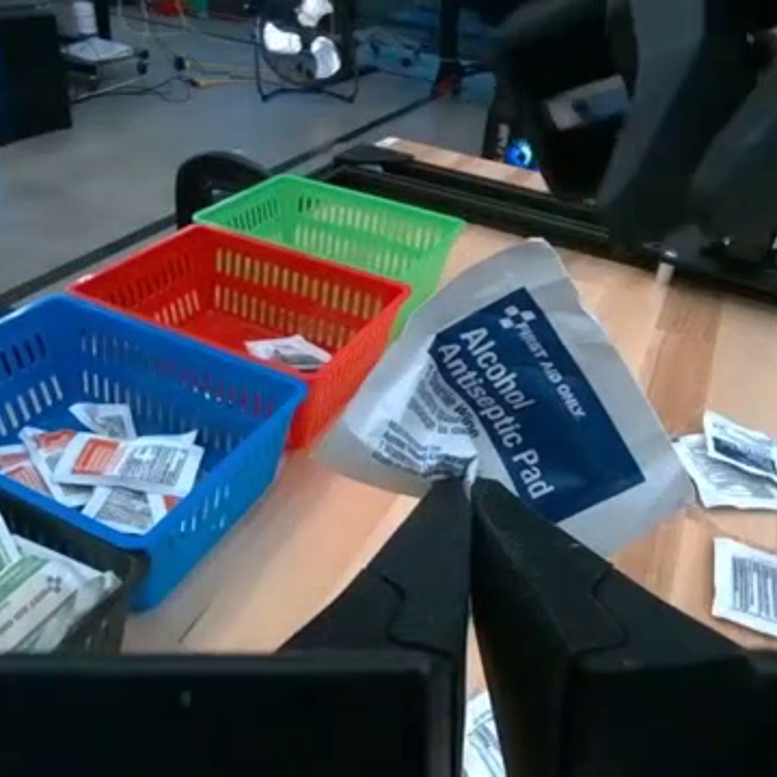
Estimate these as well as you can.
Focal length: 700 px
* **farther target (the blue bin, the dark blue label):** blue bin
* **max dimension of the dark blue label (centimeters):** 3
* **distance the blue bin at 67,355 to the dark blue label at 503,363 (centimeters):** 32
